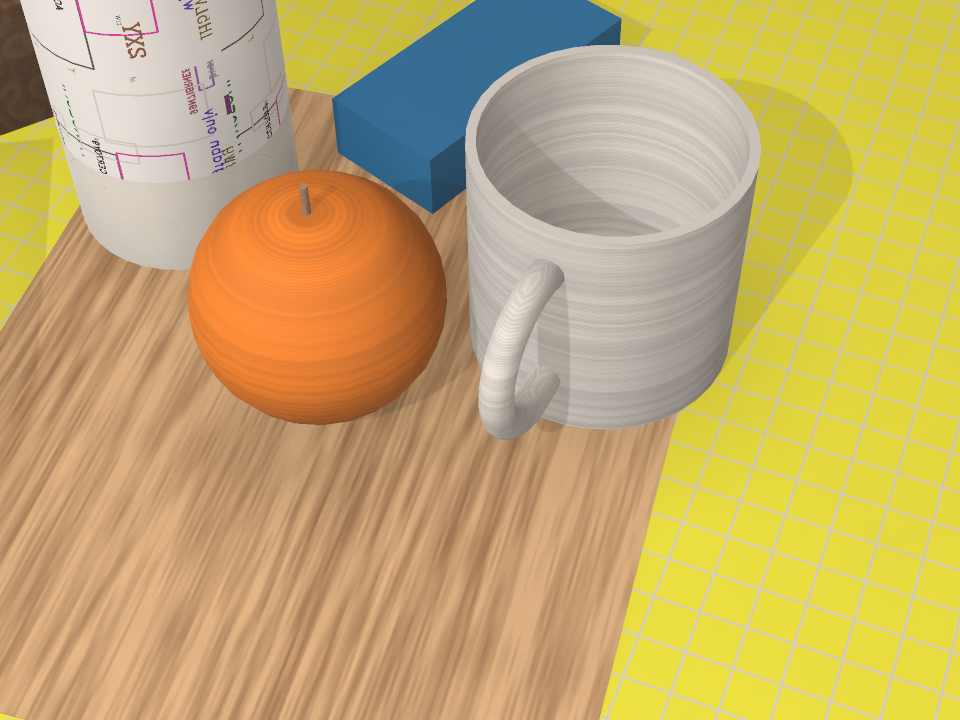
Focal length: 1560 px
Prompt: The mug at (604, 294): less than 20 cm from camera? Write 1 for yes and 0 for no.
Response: 0

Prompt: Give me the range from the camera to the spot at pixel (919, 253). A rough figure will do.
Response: Estimated at 52 cm.

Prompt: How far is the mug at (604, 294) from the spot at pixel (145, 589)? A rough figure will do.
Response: I'd say 15 cm.

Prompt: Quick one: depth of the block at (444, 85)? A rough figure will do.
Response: About 54 cm.

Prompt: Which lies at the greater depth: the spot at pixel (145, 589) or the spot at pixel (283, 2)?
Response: Looks like the spot at pixel (283, 2).

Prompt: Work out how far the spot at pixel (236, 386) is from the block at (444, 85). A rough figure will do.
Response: About 15 cm apart.

